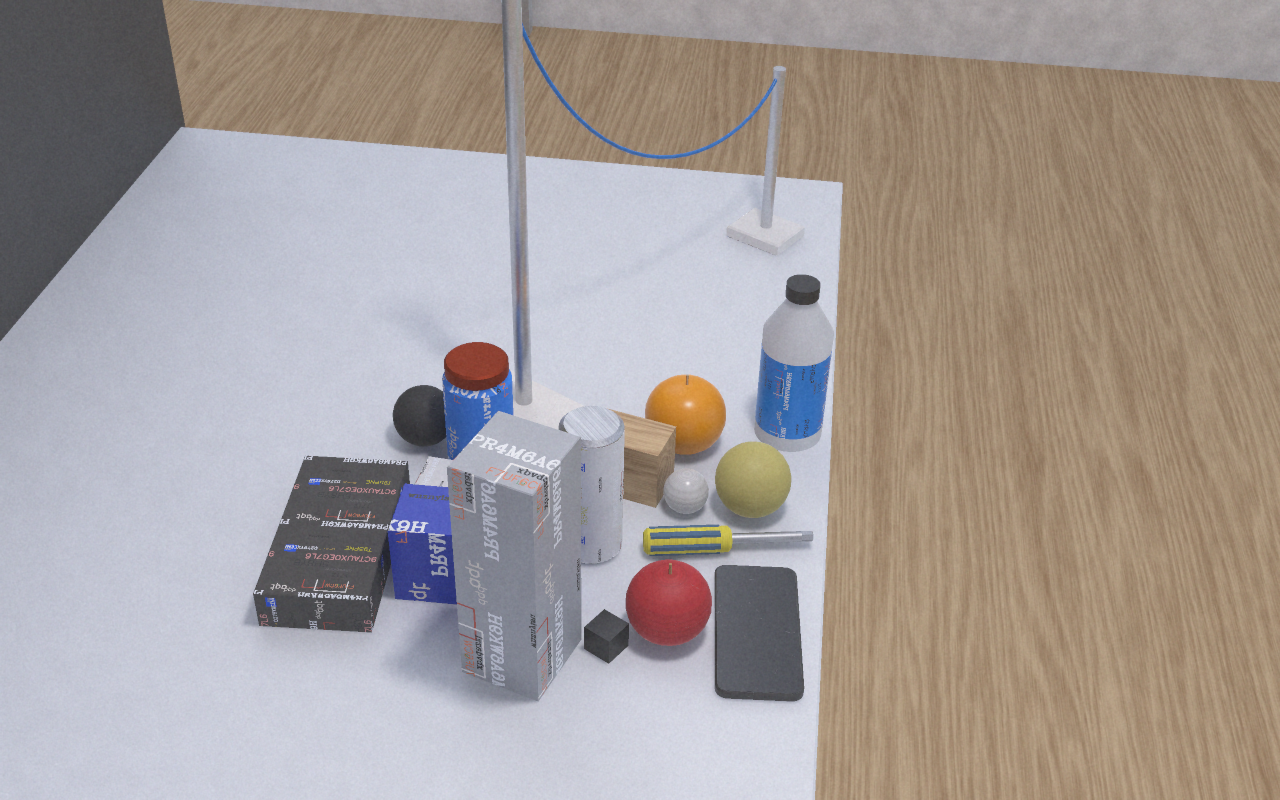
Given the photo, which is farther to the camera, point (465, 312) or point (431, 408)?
point (465, 312)

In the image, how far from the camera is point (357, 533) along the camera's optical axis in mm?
1203

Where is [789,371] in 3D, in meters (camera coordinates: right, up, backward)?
(0.134, 0.025, -1.305)

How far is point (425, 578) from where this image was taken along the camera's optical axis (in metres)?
1.177

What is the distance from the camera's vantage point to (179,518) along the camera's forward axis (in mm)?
1268

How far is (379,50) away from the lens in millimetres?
4124

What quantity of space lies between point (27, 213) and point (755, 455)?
805 millimetres

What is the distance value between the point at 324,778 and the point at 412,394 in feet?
1.280

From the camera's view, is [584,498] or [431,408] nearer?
[584,498]

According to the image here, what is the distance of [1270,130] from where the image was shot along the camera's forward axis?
3.852 metres

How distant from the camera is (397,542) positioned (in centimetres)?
115.6

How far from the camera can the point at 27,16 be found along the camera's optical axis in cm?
146.2

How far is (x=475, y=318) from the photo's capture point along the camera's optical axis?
1.523 metres

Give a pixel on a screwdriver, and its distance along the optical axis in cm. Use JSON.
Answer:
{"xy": [708, 539], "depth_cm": 123.3}

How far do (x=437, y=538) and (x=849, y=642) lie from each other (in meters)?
1.335

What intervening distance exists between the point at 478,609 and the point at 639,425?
27.5 centimetres

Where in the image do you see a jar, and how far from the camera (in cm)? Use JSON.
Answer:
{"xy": [474, 391], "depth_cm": 126.3}

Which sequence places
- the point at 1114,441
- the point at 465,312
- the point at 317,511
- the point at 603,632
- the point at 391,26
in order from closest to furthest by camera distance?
the point at 603,632 → the point at 317,511 → the point at 465,312 → the point at 1114,441 → the point at 391,26

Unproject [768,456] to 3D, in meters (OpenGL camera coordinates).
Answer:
(0.110, -0.048, -1.252)
